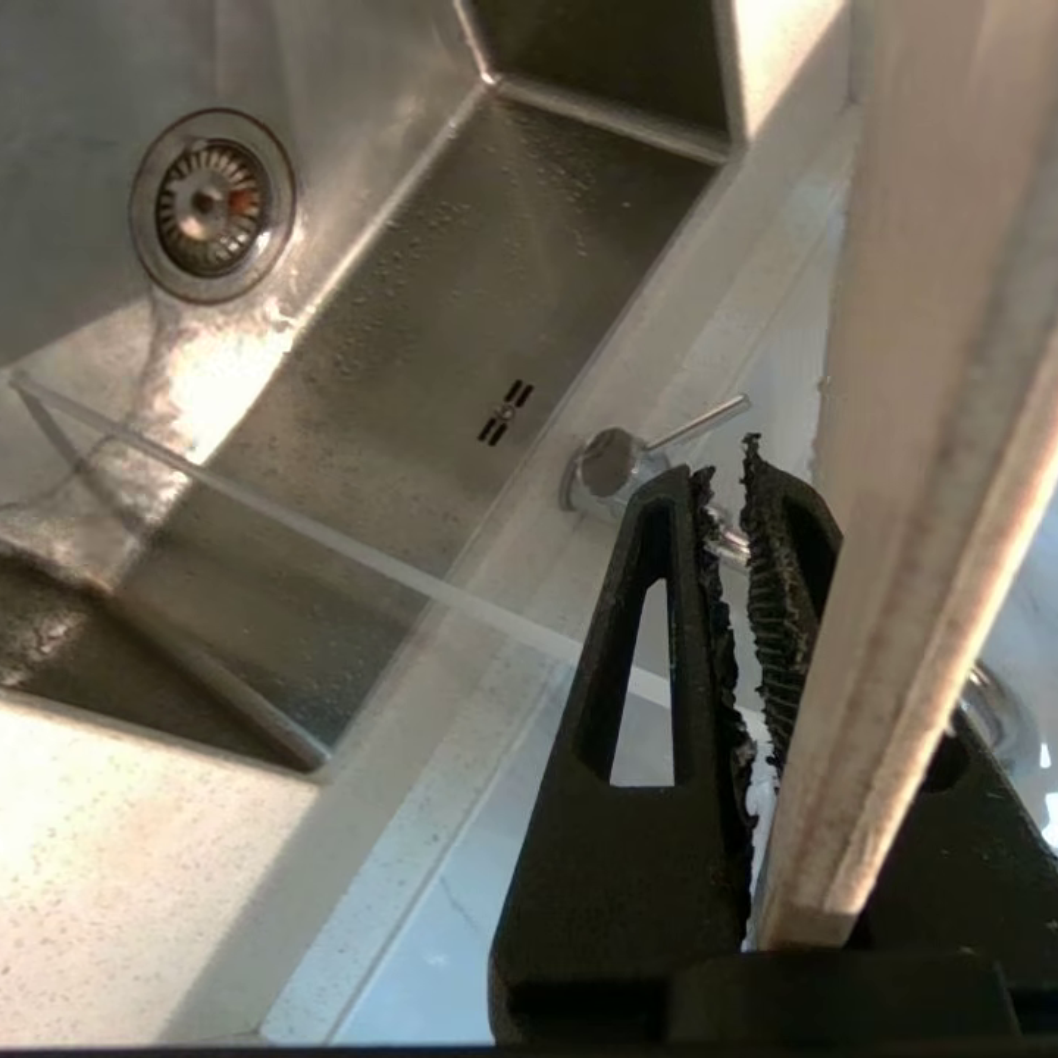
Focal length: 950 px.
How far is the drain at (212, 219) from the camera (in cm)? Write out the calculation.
Actual size: about 11.4 cm
Endpoints: (212, 110), (212, 301)
Apparent size = 301 - 110 = 191 px
Distance from the camera = focal length * actual size / apparent size = 950 * 11.4 / 191 = 56.7 cm
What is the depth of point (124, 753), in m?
0.392
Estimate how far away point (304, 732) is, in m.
0.567
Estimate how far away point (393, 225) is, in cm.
68.6
